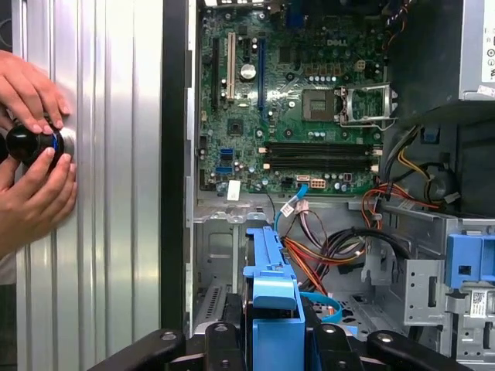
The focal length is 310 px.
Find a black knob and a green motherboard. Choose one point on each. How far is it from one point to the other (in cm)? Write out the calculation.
Black knob: at (26, 144), depth ~ 38.6 cm
Green motherboard: at (272, 135), depth ~ 41.3 cm
Gap across the image ~ 31.6 cm
Depth gap = 41.3 - 38.6 = 2.7 cm
Distance = sqrt(gap across the image**2 + depth gap**2) = sqrt(31.6**2 + 2.7**2) = 31.7 cm
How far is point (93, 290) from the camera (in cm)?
44.5
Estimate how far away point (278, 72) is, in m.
0.410
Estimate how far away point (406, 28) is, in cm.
36.3
